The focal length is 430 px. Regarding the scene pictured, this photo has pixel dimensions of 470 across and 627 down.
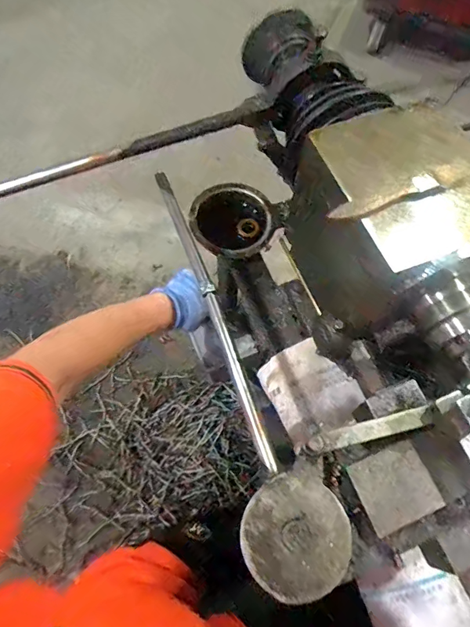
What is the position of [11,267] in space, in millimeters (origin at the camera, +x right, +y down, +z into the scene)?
(-731, -153, 1421)

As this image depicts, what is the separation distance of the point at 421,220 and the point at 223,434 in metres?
0.93

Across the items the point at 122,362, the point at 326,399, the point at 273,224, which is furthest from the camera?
the point at 122,362

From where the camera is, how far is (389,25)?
75.68 inches

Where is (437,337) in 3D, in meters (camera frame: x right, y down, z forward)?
(0.199, 0.023, 0.416)

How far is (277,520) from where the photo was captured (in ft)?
1.33

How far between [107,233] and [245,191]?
1.02 m

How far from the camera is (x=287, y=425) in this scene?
631 mm

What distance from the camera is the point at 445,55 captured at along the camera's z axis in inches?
78.64

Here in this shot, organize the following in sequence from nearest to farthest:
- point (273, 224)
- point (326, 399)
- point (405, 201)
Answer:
point (405, 201) < point (326, 399) < point (273, 224)

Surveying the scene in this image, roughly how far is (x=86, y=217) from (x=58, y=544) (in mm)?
990

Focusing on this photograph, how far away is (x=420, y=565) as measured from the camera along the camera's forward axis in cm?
51.4

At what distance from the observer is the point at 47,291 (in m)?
1.53

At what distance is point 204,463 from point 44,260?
86.3cm

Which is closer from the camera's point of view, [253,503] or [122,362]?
[253,503]

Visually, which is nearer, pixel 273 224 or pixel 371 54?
pixel 273 224

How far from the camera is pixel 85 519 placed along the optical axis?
1.20 m

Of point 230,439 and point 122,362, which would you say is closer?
point 230,439

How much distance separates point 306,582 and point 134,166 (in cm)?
134.9

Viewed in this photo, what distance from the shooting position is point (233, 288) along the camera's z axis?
69.4 cm

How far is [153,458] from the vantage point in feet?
3.94

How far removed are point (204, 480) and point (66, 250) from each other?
36.48 inches

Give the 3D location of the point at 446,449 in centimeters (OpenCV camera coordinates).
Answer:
(21.7, 13.8, 43.8)
